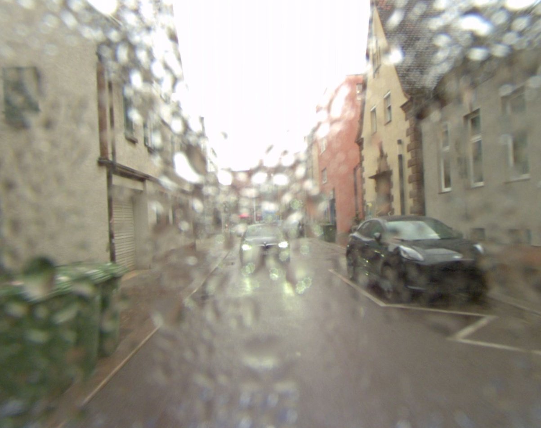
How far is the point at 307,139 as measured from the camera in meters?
49.7

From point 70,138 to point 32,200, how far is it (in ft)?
5.83

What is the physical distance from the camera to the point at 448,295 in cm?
662

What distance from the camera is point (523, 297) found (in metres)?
10.6

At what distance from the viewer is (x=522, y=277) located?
10.6 metres

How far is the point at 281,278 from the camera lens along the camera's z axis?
11.3 meters

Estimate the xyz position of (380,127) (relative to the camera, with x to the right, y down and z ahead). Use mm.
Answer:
(5464, -4296, 20699)

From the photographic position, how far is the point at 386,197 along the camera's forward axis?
21.3 meters

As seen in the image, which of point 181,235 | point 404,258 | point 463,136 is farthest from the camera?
point 181,235

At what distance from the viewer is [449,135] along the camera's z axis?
14.2 metres

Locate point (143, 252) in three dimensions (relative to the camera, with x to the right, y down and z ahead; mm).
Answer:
(-4294, 1290, 13625)

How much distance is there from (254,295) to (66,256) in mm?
4831

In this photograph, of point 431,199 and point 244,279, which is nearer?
point 244,279

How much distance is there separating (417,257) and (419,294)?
2.03 feet

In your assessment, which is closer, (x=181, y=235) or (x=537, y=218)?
(x=537, y=218)

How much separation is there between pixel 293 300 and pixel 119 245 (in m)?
6.40

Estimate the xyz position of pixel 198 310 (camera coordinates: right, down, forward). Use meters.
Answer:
(-1.43, 1.89, 7.94)

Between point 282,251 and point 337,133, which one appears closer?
point 282,251

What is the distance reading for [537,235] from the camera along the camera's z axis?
9.97 metres

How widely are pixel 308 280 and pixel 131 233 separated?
6.24 meters

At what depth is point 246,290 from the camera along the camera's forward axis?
9848 millimetres

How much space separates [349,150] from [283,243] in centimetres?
1708

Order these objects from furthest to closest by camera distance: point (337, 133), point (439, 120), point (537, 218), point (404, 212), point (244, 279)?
point (337, 133), point (404, 212), point (439, 120), point (244, 279), point (537, 218)
